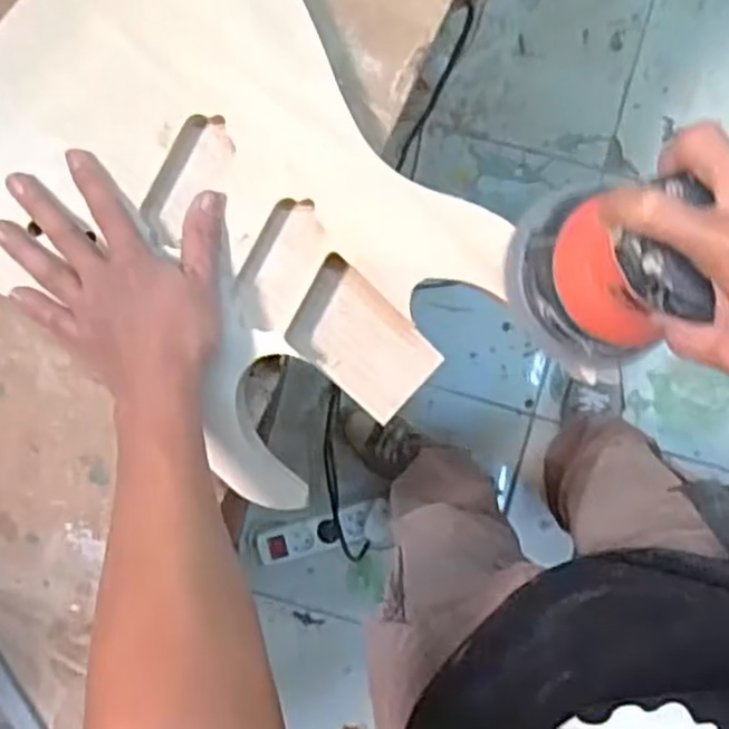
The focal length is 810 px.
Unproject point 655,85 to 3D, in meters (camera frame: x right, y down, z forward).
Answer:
(0.450, -0.434, 1.252)

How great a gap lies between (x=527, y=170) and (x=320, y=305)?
81.4cm

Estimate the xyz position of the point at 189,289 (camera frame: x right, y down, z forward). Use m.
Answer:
(-0.109, -0.047, 0.493)

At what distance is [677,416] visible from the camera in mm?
1299

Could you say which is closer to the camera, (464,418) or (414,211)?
(414,211)

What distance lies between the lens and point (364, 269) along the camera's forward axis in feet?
1.760

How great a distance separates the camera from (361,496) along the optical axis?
4.116 ft

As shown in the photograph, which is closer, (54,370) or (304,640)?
(54,370)

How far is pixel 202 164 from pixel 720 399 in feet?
3.317

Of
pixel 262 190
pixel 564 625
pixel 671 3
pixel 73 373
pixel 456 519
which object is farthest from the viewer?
pixel 671 3

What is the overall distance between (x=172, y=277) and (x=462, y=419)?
878 millimetres

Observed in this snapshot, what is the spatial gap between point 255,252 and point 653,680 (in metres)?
0.338

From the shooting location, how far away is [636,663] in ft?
1.331

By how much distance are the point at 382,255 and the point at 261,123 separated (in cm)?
11.8

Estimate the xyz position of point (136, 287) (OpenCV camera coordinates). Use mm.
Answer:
(-142, -48, 493)

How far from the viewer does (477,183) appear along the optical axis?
1284 mm

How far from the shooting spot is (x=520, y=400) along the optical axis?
50.79 inches

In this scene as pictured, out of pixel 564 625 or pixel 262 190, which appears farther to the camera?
pixel 262 190

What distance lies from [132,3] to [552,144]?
2.919ft

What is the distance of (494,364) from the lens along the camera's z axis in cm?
128.8

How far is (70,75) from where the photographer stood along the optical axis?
51.9 centimetres

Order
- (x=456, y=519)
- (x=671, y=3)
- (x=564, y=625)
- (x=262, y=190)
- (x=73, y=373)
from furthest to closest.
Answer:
(x=671, y=3), (x=456, y=519), (x=73, y=373), (x=262, y=190), (x=564, y=625)

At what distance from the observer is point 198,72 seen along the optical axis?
519 mm
